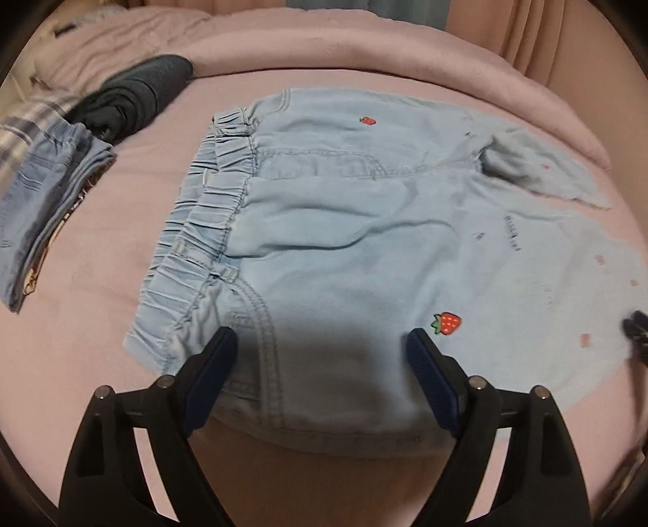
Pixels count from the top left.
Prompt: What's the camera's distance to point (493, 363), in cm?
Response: About 10.5 cm

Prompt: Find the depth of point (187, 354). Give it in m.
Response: About 0.097 m

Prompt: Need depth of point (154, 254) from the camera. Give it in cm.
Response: About 12.3 cm

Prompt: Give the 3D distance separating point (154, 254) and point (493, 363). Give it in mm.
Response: About 202 mm

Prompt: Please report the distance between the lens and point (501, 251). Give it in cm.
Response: About 14.5 cm

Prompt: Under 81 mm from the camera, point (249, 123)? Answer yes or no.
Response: No

